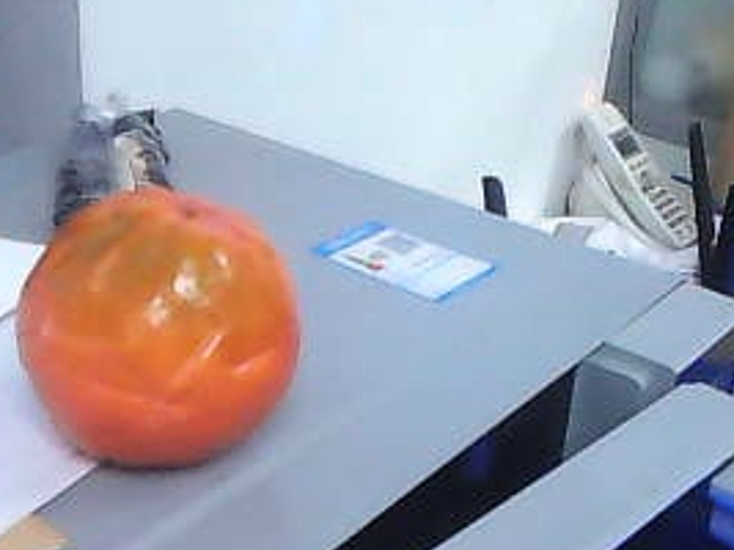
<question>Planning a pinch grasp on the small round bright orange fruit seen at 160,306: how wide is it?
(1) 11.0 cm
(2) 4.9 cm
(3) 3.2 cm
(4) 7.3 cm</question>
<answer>4</answer>
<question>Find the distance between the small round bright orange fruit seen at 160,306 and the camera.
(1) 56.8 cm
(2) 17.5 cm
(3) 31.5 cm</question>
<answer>3</answer>
